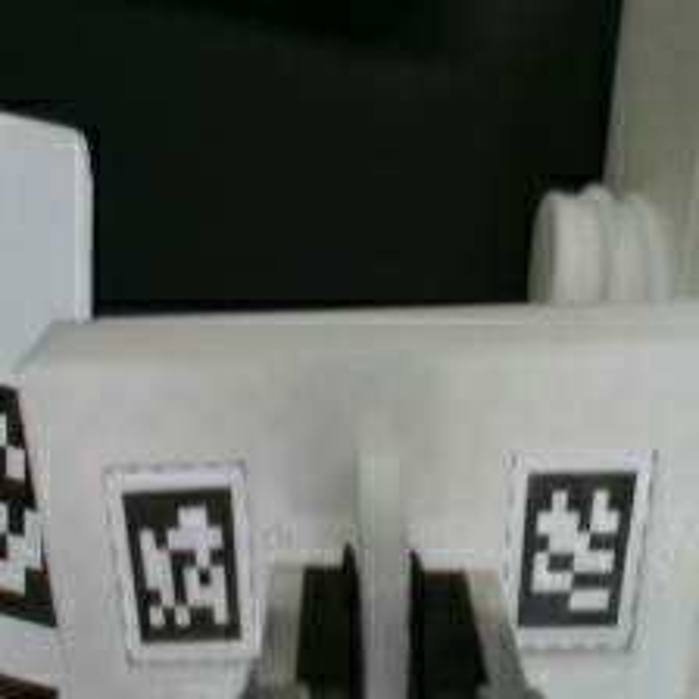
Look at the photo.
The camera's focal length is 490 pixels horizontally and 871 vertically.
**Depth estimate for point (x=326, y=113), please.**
~15.1 centimetres

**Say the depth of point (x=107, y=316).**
~16.2 centimetres

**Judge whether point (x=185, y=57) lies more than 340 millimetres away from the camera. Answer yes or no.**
No

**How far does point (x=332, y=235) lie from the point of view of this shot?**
~15.5 centimetres

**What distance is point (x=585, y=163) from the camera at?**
~14.9 centimetres

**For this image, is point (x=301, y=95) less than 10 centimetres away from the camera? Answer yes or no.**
No

